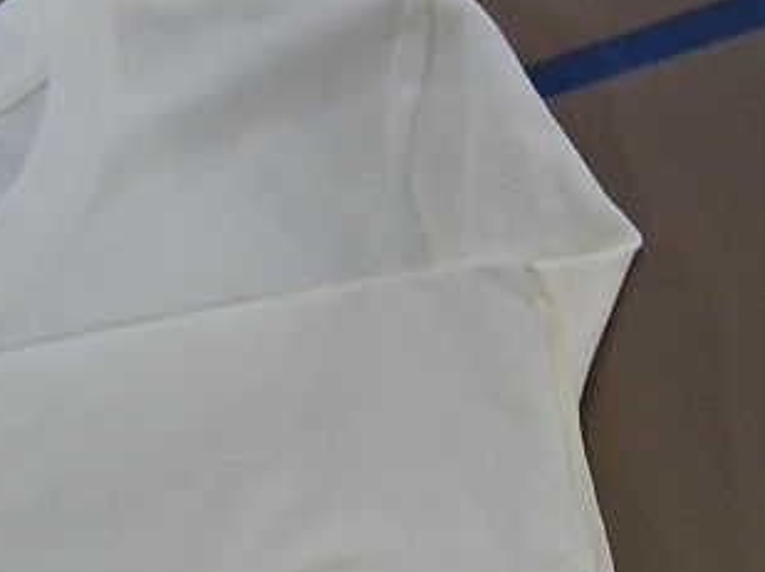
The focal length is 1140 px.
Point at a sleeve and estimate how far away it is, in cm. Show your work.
Location: (506, 191)
Endpoints: (429, 235), (568, 140)
Size in pixels = √((568 - 429)² + (235 - 140)²) = 168 px
Physical size ≈ 4.8 cm
Distance = focal length · physical size / size in pixels = 1140 · 4.8 / 168 = 32.6 cm
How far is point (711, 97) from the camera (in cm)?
30.2
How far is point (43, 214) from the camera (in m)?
0.370
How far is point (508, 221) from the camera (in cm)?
31.9
